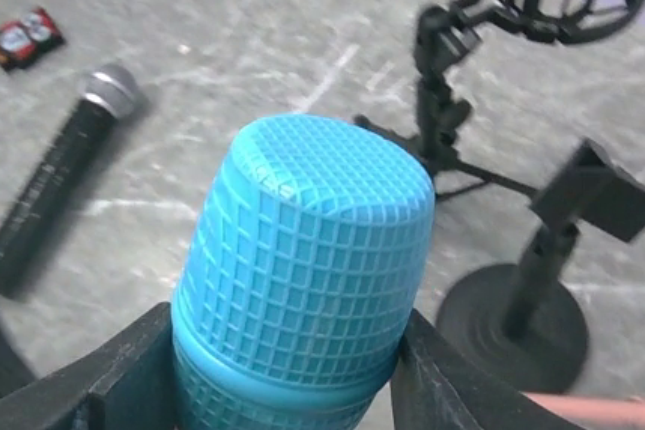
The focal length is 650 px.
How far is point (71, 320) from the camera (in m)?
0.539
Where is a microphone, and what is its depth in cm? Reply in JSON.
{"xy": [299, 268], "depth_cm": 10.5}
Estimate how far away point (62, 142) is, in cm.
57.2
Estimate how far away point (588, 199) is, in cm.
28.6
